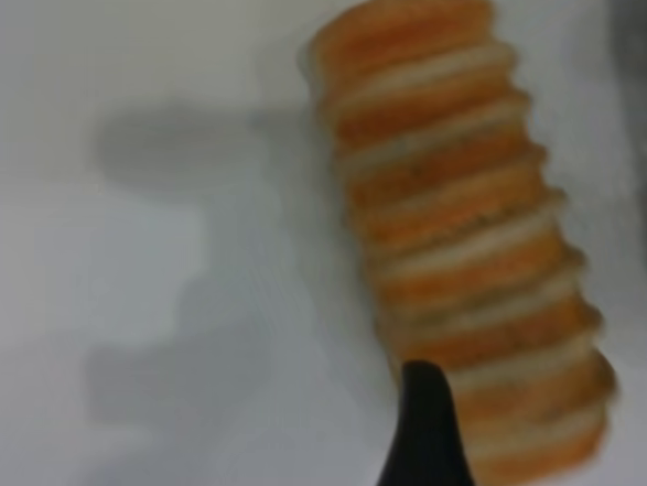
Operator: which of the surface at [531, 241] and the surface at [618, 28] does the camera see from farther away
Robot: Of the pair the surface at [531, 241] and the surface at [618, 28], the one farther out is the surface at [618, 28].
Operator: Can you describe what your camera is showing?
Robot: A ridged, golden-brown piece that looks like bread or pastry lies on a pale surface with soft shadows, and a dark gripper finger reaches in from the bottom edge.
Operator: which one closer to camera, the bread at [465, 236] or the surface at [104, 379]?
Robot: Out of the bread at [465, 236] and the surface at [104, 379], closest to the camera is the bread at [465, 236].
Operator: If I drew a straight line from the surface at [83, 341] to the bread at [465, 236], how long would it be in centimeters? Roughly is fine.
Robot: The bread at [465, 236] lies at a distance from the surface at [83, 341] of about 12 cm.
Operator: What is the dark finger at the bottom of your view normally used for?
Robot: It is normally used for gripping and holding objects.
